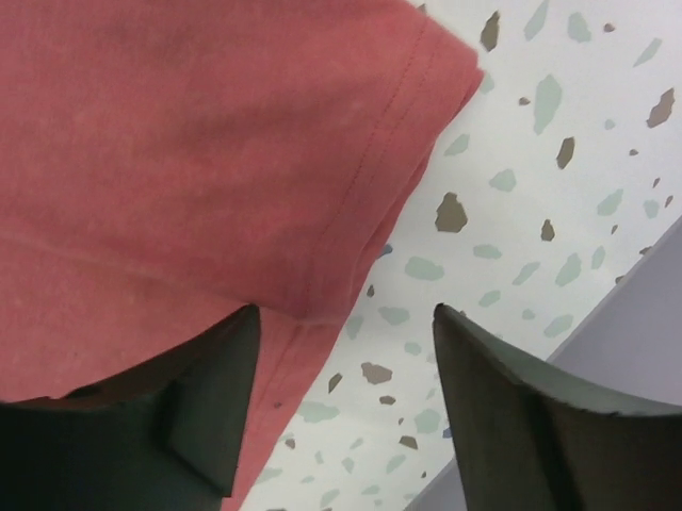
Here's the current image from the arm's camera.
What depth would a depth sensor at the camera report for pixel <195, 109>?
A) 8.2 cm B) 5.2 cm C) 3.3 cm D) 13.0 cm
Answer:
D
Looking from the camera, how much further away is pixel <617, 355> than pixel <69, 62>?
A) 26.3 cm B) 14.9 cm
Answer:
B
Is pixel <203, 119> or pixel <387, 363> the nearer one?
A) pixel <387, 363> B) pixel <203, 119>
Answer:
B
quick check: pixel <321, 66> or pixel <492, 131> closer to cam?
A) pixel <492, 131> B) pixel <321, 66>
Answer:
B
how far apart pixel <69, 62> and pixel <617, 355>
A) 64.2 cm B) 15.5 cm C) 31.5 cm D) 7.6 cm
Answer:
C
